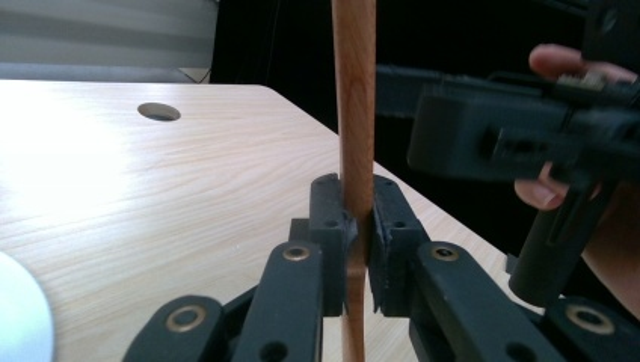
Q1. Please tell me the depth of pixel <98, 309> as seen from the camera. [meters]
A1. 0.197 m.

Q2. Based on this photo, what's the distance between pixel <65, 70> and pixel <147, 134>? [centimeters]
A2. 124.9 cm.

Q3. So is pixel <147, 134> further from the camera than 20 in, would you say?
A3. No.

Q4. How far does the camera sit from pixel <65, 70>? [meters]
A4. 1.253 m.

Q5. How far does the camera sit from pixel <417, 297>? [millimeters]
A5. 76 mm.

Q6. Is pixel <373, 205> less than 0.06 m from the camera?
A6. No.

